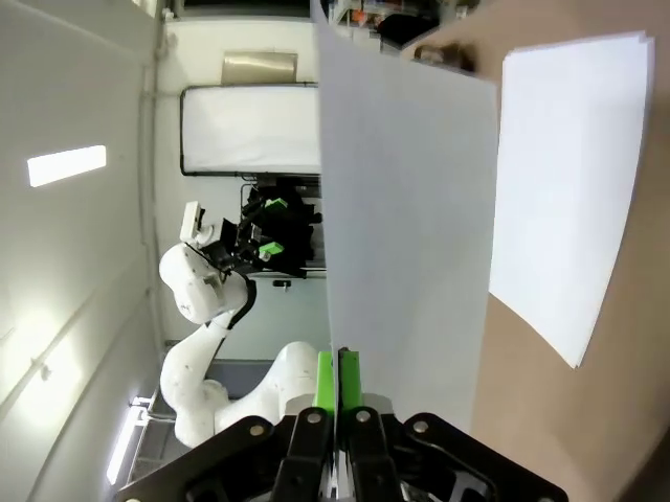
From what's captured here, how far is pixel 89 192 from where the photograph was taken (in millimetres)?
2569

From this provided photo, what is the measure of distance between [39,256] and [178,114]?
2.52 meters

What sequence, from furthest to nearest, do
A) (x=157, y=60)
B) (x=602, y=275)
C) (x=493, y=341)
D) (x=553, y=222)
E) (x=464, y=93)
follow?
(x=157, y=60)
(x=493, y=341)
(x=553, y=222)
(x=602, y=275)
(x=464, y=93)

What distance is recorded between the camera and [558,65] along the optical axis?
0.30 meters

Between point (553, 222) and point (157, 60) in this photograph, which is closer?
point (553, 222)

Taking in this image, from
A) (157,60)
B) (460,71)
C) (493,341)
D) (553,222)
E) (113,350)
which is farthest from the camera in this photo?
(157,60)

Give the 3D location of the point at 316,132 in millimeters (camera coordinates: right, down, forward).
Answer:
(-199, -1374, 3791)

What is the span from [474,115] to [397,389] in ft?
0.46

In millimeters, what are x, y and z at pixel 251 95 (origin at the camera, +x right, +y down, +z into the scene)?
(-883, -1764, 3632)

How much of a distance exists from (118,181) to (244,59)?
189.4cm

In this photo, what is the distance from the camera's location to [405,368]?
0.571 ft

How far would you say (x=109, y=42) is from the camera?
2.40m

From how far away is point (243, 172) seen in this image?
392.4cm

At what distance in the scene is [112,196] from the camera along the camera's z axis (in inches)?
119.14

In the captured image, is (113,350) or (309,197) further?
(309,197)

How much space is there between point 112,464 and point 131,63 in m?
3.84

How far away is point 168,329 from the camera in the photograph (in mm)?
4429

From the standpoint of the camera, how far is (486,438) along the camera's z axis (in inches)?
16.92

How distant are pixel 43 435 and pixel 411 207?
269.0cm

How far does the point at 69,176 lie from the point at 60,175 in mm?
132

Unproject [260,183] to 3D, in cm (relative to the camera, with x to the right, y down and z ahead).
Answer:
(-84.7, -89.1, 410.4)

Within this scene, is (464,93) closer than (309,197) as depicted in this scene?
Yes

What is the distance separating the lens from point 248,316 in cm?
467.1
